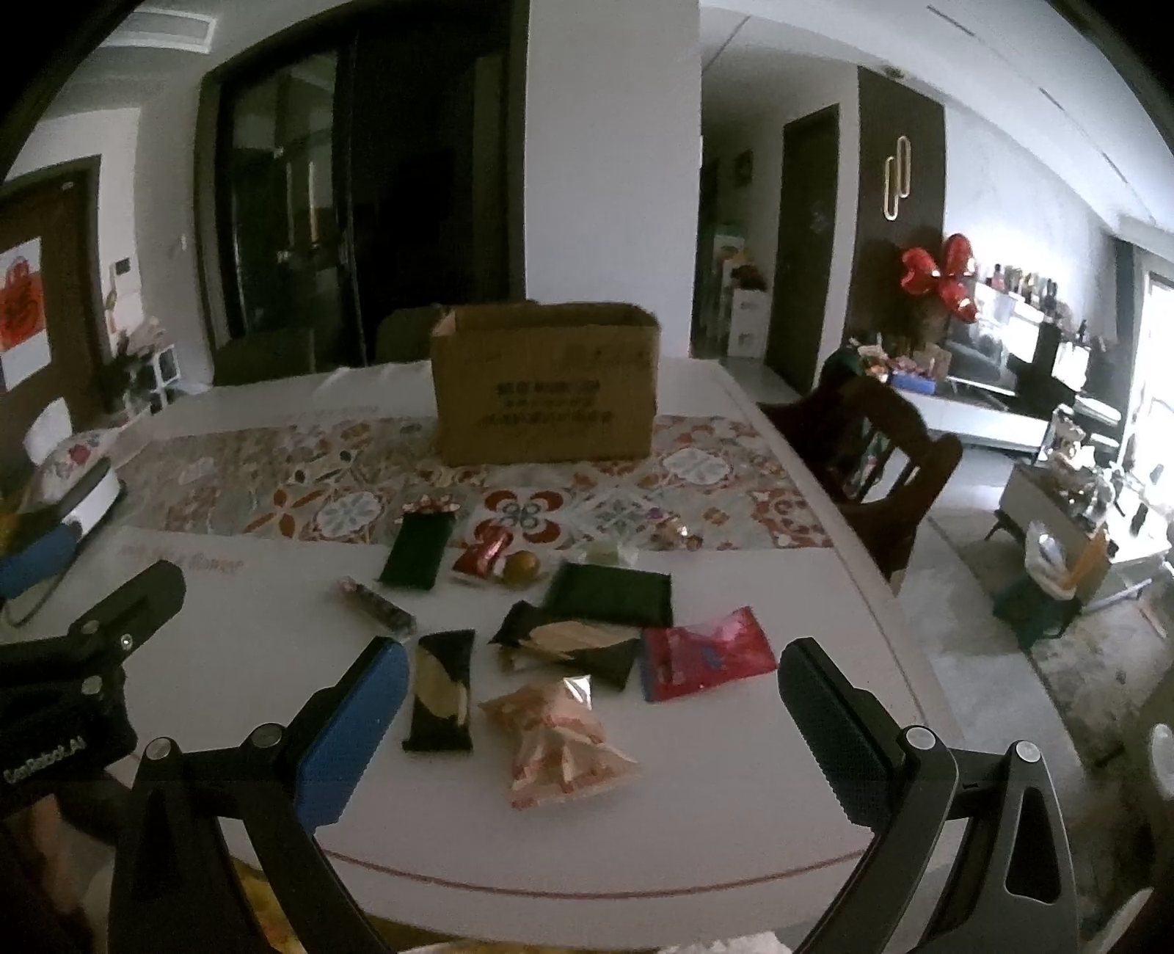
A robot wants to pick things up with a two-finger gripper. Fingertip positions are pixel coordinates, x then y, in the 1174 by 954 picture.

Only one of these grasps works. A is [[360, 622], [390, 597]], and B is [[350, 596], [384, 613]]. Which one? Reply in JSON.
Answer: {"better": "A", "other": "too_narrow"}

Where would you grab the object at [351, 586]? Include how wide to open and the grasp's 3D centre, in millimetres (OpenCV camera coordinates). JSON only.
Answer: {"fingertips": [[358, 626], [392, 595]], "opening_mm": 37, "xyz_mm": [-162, 78, 300]}

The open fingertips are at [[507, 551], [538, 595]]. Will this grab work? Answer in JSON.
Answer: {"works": false, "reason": "blocked"}

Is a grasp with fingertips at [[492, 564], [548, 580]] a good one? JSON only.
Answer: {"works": false, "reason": "blocked"}

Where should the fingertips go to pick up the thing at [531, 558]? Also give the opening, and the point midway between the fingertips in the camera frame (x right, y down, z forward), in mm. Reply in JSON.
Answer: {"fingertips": [[513, 598], [529, 548]], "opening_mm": 57, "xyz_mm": [-56, 51, 342]}

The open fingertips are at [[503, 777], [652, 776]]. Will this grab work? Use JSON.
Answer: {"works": true}

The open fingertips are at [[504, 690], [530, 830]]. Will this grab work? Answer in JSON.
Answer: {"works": true}

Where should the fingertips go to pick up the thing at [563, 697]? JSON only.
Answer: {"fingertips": [[480, 765], [632, 724]]}

